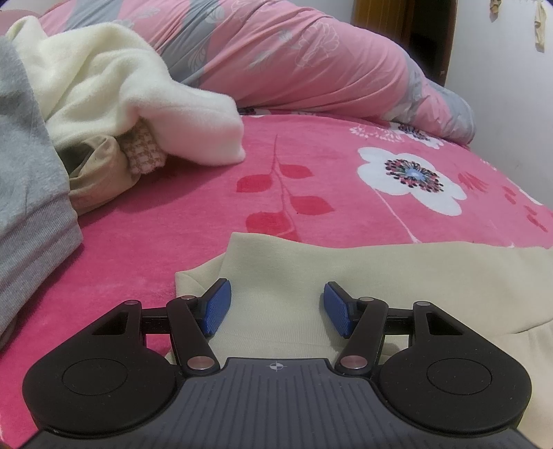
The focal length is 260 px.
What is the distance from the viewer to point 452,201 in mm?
357

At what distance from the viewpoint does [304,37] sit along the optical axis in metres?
0.46

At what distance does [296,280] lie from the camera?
13.9cm

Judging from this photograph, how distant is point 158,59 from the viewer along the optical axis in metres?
0.22

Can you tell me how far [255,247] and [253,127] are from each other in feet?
1.31

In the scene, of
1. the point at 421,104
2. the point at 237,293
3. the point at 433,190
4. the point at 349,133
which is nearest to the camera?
the point at 237,293

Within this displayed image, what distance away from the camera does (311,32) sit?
455 mm

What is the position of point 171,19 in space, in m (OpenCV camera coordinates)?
(-0.214, -0.417, 0.359)

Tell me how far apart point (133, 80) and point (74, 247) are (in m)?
0.16

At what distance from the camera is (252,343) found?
116mm

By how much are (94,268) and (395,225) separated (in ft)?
1.00

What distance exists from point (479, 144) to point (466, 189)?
1395mm

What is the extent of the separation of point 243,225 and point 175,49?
42.7cm

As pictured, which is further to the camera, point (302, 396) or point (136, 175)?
point (136, 175)

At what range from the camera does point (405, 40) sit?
1.92 m

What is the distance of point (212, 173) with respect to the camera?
0.32 metres

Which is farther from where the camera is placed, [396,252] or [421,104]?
[421,104]

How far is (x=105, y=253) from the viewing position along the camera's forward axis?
181 millimetres

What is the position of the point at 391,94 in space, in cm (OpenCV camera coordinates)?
(32.2, -37.0, 61.0)

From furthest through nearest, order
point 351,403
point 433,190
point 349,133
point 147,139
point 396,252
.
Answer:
point 349,133 → point 433,190 → point 147,139 → point 396,252 → point 351,403

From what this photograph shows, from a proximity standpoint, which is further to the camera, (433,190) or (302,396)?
(433,190)

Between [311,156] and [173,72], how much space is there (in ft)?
1.13

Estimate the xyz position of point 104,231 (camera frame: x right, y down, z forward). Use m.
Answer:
(-0.163, 0.006, 0.202)
